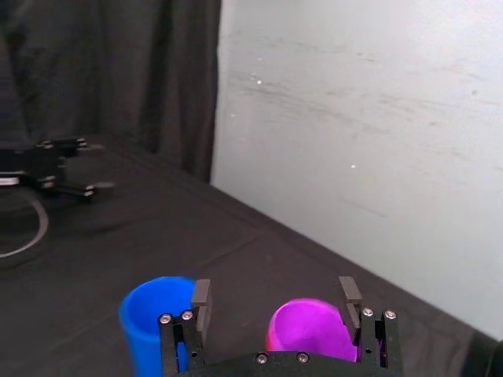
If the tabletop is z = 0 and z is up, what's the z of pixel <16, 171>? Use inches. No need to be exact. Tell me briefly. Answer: It's 4 inches up.
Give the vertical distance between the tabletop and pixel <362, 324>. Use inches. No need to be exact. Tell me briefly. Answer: It's 7 inches up.
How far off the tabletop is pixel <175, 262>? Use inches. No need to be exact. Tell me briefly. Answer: Its height is 0 inches.
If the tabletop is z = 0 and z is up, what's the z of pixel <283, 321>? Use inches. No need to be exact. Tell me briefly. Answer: Its height is 3 inches.
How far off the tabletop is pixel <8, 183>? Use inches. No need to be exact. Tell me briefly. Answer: Its height is 4 inches.
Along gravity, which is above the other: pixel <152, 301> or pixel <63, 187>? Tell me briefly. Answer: Pixel <63, 187> is higher.
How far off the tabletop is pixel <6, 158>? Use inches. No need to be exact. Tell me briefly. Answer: It's 5 inches up.
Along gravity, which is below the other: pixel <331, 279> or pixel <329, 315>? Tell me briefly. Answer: Pixel <331, 279> is lower.
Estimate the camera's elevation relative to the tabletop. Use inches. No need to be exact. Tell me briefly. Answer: The camera is at 11 inches.
